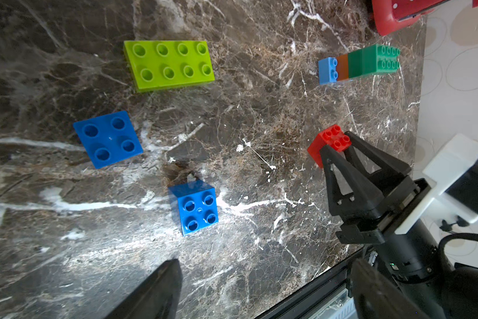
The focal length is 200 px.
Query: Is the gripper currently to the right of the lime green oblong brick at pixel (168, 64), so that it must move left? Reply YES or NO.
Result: YES
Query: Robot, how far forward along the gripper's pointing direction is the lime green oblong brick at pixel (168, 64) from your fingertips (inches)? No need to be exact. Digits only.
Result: 4
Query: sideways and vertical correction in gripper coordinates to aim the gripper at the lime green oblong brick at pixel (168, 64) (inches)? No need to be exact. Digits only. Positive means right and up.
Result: (-3, 3)
